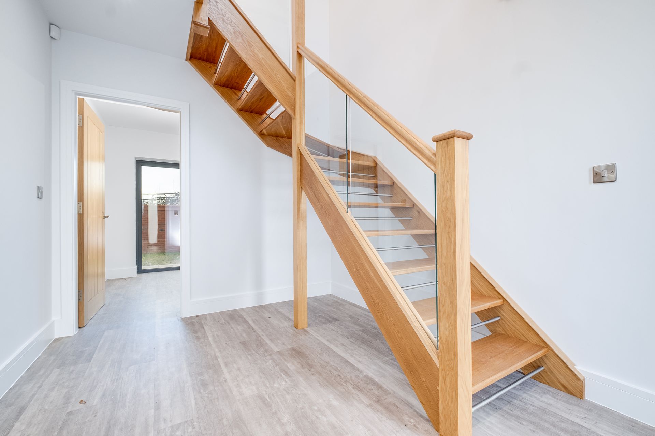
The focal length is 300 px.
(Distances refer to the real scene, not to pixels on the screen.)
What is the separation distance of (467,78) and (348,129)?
3.05 feet

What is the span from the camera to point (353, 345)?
215 cm

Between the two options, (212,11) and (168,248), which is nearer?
(212,11)

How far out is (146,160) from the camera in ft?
16.9

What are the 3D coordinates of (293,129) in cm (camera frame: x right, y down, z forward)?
(-29, -75, 254)

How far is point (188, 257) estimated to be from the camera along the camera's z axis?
9.26 feet

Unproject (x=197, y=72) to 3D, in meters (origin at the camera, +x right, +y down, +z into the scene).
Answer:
(-1.26, -1.42, 2.90)

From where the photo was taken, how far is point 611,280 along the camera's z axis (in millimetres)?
1442

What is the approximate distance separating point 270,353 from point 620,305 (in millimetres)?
1952

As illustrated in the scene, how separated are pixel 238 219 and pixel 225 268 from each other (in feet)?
1.71

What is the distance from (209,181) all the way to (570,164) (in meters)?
2.81

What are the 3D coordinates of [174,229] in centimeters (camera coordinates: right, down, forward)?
(-283, 21, 553)

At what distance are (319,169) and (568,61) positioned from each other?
5.07ft

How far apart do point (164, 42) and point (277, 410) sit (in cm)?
293

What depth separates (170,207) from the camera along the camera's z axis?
5.48 meters

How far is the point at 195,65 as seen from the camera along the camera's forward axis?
2854 mm

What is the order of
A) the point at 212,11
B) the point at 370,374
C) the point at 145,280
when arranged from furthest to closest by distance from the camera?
1. the point at 145,280
2. the point at 212,11
3. the point at 370,374

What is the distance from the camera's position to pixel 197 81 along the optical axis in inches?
115

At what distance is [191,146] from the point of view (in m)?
2.87

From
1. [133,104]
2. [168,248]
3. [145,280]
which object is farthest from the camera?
[168,248]

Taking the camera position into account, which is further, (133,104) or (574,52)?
(133,104)

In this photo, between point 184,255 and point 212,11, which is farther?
point 184,255

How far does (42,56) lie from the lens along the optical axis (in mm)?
2182
